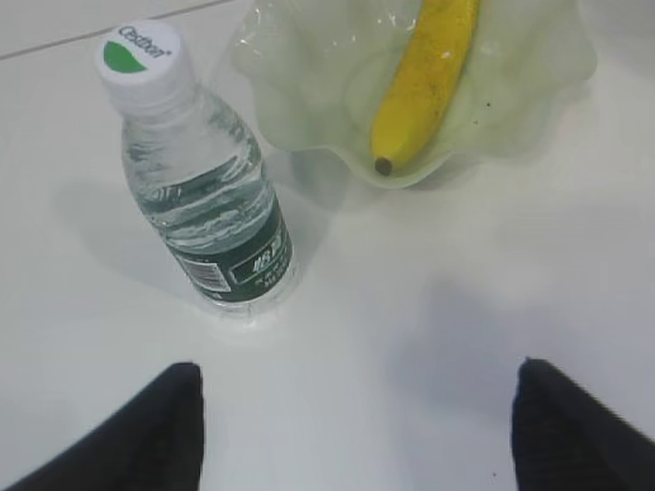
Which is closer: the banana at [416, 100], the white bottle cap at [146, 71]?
The white bottle cap is closer.

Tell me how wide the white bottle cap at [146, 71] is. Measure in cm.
Around 3cm across.

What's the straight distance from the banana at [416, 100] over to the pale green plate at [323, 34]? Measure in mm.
approx 105mm

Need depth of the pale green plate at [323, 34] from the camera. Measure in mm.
The camera is 439mm from the pale green plate at [323, 34].

